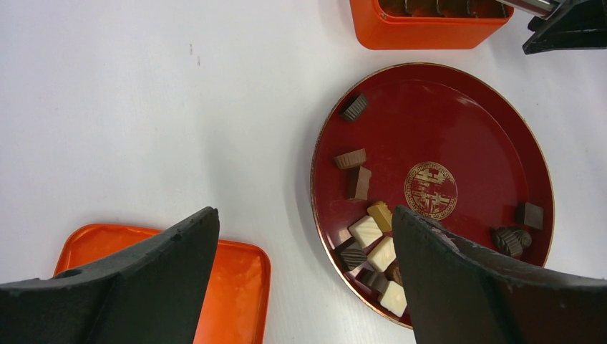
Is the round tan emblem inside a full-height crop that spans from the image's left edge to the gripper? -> no
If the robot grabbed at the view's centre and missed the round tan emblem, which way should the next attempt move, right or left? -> right
